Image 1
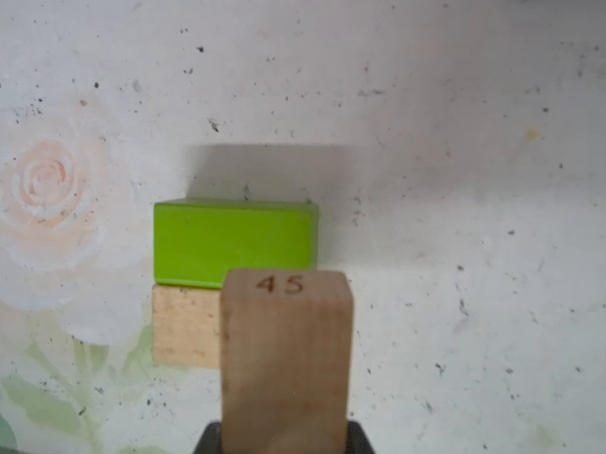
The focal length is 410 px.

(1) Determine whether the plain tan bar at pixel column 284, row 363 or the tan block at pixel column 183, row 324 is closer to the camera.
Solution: plain tan bar
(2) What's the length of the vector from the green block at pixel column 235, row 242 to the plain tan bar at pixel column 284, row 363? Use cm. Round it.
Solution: 8
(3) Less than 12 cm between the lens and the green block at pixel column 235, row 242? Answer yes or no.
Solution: No
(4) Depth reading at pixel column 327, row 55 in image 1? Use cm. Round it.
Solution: 17
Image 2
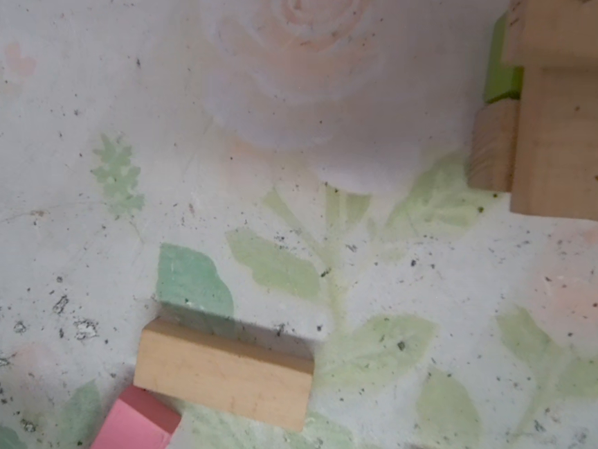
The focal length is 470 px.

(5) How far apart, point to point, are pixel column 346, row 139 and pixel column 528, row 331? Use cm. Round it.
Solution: 11
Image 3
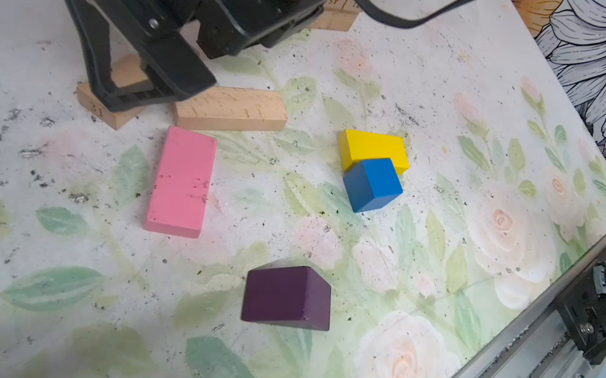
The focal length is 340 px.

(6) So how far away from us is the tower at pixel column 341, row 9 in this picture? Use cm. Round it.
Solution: 32
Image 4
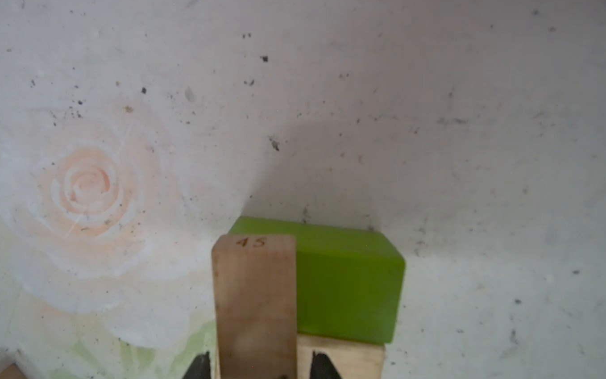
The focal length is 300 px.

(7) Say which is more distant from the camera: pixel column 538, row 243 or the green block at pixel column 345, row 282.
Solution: pixel column 538, row 243
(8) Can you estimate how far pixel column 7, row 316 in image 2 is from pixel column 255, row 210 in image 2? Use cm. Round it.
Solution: 13
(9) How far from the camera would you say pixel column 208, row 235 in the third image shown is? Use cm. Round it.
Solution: 22
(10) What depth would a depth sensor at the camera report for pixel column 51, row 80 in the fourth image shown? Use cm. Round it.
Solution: 12
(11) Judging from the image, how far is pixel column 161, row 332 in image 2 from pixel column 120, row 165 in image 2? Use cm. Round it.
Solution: 7
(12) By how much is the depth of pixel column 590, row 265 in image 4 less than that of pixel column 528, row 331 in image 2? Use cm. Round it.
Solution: 6
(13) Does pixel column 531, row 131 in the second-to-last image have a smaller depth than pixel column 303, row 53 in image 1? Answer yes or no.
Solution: No
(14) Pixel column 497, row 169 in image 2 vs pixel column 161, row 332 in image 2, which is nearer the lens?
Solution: pixel column 497, row 169 in image 2
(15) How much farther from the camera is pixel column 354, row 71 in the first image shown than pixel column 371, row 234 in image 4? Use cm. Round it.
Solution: 4
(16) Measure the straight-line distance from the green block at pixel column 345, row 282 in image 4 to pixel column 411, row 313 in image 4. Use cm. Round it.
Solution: 5
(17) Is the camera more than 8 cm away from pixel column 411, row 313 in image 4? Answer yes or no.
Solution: Yes
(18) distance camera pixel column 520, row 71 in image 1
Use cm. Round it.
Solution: 16
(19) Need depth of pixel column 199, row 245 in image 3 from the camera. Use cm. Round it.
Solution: 21
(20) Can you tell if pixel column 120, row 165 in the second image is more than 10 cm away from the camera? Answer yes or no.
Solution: Yes
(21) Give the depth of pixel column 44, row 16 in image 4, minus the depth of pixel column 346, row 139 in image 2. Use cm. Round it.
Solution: -8
